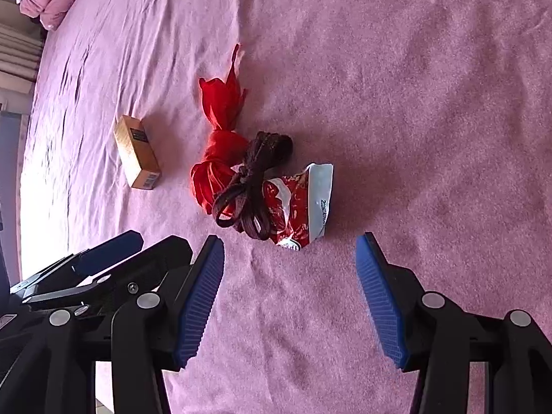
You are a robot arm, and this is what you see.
Operator: What gripper opening do I need for the red snack wrapper at (297,200)? (Unit: centimeters) A rough figure will do. Leave out the unit.
Robot: 5
